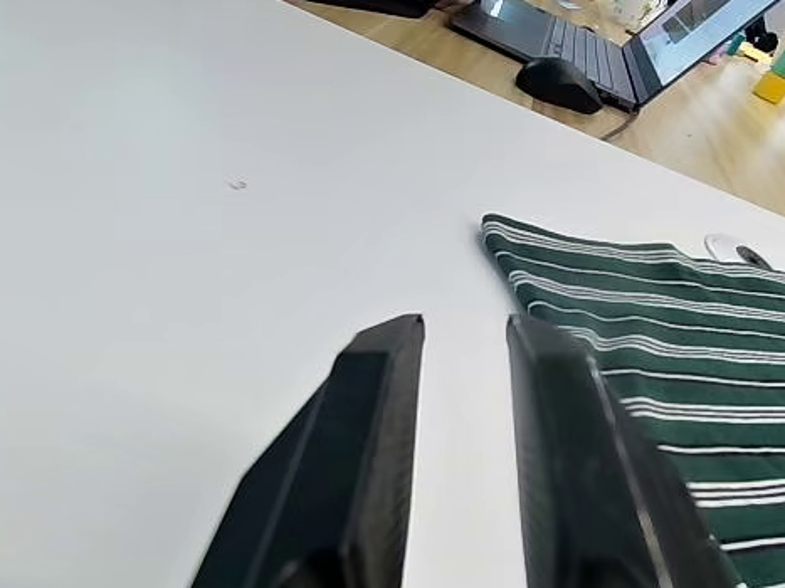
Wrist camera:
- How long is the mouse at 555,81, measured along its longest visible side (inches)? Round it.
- Roughly 3 in.
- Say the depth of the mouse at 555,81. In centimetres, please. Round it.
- It's 50 cm away.
